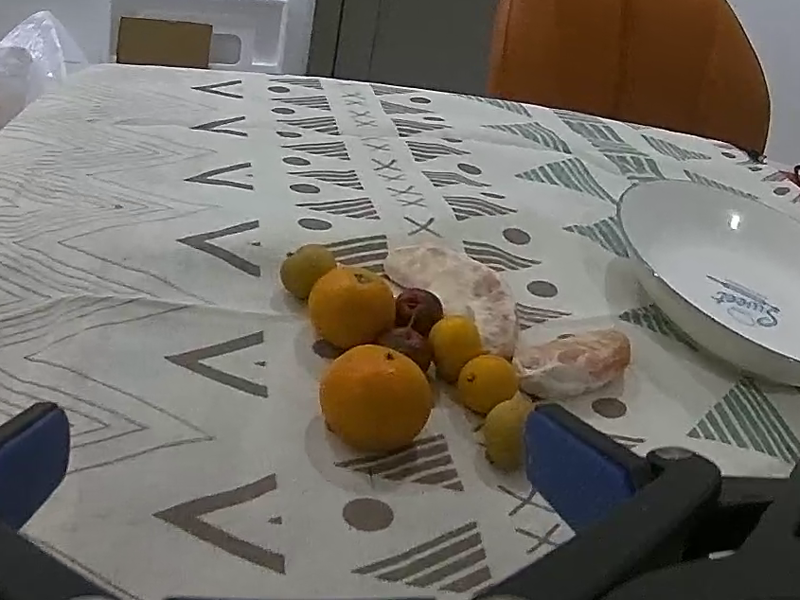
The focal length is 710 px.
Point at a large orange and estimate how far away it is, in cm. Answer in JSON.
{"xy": [376, 394], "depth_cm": 25.5}
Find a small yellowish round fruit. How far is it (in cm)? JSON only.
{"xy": [486, 380], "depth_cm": 28.2}
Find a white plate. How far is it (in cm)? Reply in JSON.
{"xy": [755, 287], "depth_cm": 39.7}
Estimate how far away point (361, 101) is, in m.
0.590
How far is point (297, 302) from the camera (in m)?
0.342
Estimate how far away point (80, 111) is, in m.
0.515
